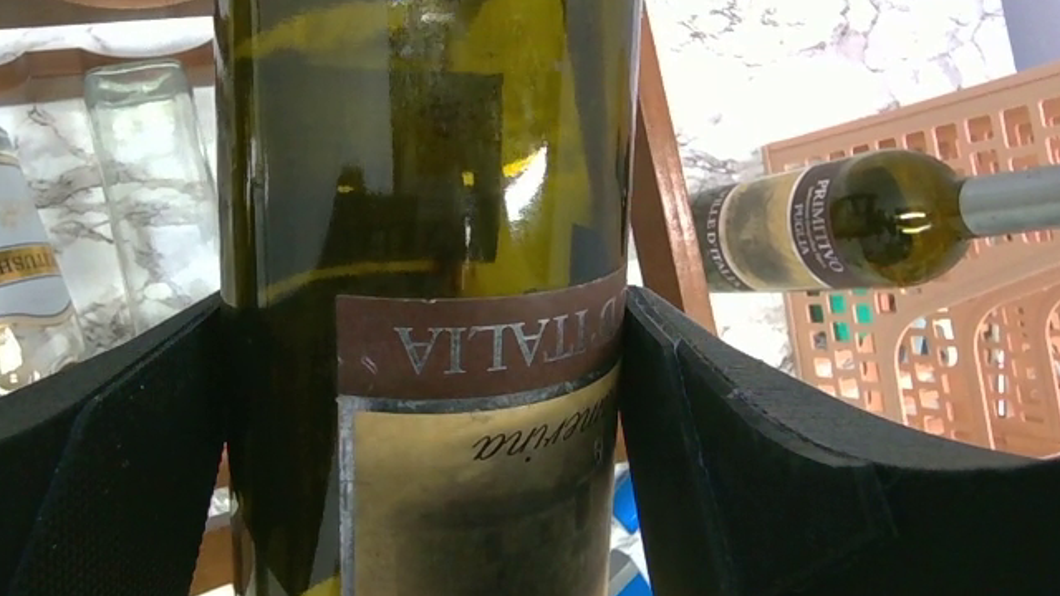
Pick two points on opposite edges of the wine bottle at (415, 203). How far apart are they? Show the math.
Real size: about 6.1 cm
Edge pixels: (232, 203), (625, 203)
Size in the image = 625 - 232 = 393 px
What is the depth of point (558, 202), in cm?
10.6
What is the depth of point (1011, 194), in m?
0.310
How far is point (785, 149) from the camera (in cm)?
56.1
